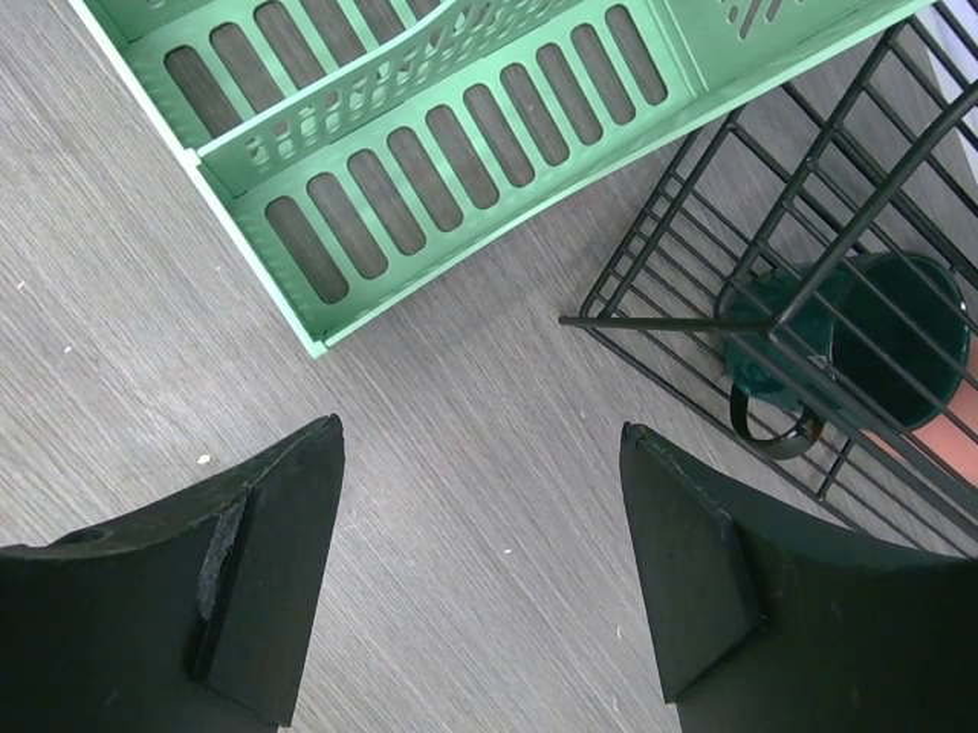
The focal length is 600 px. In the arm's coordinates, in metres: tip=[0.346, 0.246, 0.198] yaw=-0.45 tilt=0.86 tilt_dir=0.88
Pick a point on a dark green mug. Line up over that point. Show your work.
Dark green mug: at (908, 289)
Where the gripper would land: (395, 381)
Error right in the picture: about 0.246 m
Error up in the picture: about 0.051 m
Picture right, in the arm's axes = (cos(yaw), sin(yaw)) = (cos(-0.45), sin(-0.45)) = (0.900, -0.435)
Picture up, in the arm's axes = (-sin(yaw), cos(yaw)) = (0.435, 0.900)
Move = error right * picture right + error up * picture up = 0.246 * (0.900, -0.435) + 0.051 * (0.435, 0.900) = (0.244, -0.061) m
Goal = tip + move = (0.346, 0.246) + (0.244, -0.061) = (0.590, 0.185) m
Distance to move = sqrt(0.244^2 + (-0.061)^2) = 0.252 m
Lined up before moving (within 0.02 m)? 0.252 >= 0.02, so no
